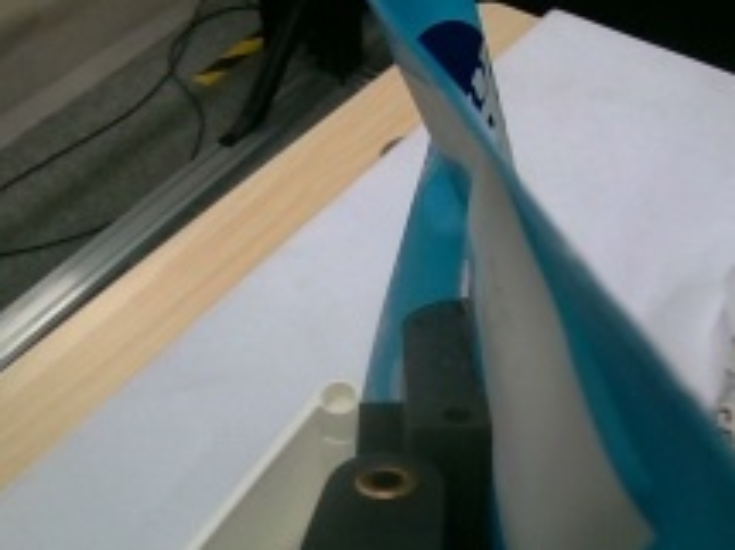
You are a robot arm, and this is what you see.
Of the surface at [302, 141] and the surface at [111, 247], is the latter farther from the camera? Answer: Yes.
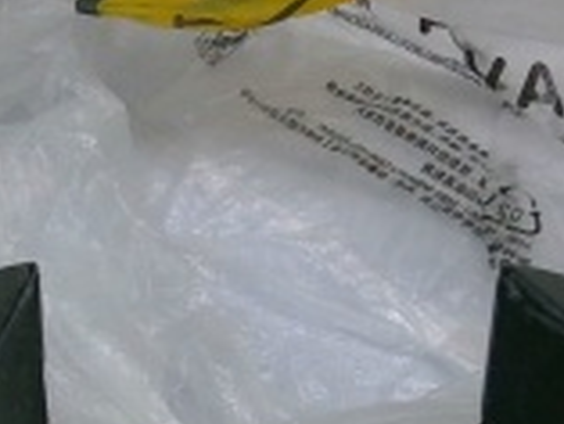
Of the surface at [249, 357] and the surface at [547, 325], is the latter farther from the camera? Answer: No.
